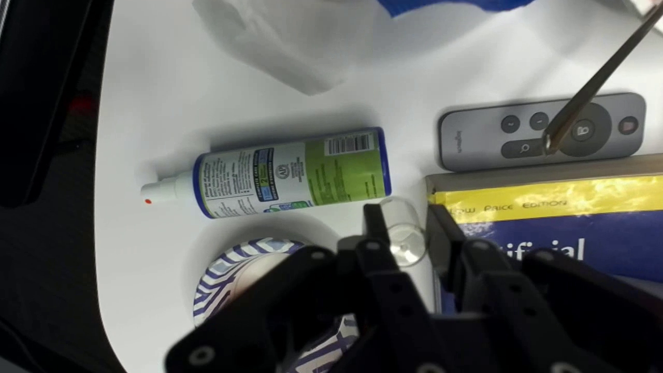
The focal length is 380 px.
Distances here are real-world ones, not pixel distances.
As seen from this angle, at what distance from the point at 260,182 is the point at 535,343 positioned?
0.679ft

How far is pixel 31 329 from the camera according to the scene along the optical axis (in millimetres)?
1430

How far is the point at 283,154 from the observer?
26.0cm

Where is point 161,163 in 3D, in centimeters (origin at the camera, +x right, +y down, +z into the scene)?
(-14.4, -2.0, 31.8)

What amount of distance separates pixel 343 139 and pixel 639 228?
0.671 ft

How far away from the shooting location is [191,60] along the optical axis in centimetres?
29.0

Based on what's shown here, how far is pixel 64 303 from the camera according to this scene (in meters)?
1.37

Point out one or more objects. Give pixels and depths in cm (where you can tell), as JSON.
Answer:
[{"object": "clear cup", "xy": [406, 243]}, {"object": "green-and-white labelled bottle", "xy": [291, 171], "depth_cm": 25.5}, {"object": "book", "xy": [549, 203], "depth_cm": 25.2}, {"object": "grey remote", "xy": [539, 131]}]

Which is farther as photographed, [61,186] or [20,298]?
[20,298]

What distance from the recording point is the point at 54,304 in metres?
1.38

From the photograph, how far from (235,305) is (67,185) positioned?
1.40 metres

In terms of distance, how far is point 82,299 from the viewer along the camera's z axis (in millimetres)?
1357

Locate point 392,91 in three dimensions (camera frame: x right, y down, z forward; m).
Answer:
(0.044, -0.071, 0.282)

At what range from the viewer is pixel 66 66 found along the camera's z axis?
298mm

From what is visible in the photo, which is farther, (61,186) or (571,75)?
(61,186)

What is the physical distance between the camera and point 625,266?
260 mm

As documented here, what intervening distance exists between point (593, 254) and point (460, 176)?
10.2 centimetres
